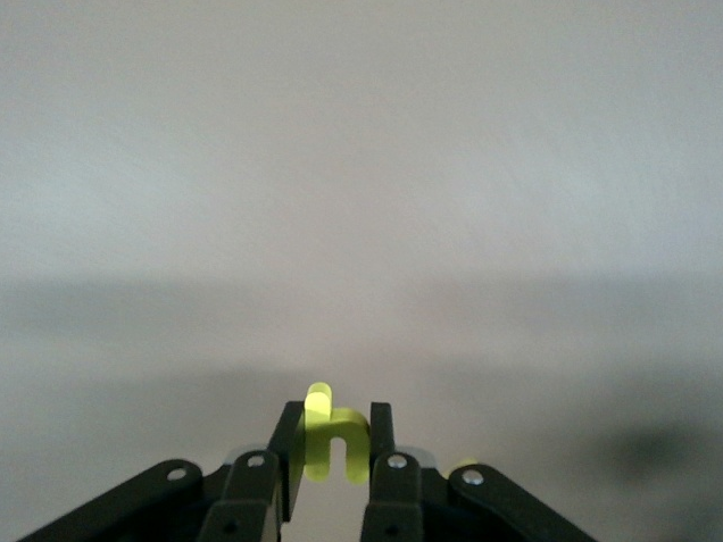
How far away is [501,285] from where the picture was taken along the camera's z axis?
246 mm

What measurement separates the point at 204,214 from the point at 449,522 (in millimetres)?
195

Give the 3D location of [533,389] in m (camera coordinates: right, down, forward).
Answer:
(0.099, 0.068, 0.251)

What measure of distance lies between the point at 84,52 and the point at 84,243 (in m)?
0.101

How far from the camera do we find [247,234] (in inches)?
9.49

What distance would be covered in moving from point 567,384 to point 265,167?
8.26 inches

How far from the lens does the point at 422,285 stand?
0.245 m

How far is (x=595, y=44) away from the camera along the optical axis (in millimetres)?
237

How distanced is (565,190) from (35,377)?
31.3 centimetres

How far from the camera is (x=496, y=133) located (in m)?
0.239

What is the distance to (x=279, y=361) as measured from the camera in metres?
0.246

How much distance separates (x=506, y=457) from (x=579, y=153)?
0.177 meters

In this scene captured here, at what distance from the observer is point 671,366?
0.251 meters

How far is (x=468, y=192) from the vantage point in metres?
0.242

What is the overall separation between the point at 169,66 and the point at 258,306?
136mm

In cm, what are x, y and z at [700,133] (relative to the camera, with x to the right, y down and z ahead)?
(18.8, -7.6, 24.2)

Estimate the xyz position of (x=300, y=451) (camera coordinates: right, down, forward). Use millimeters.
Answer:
(-20, 59, 144)

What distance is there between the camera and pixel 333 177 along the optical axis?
24.0 centimetres
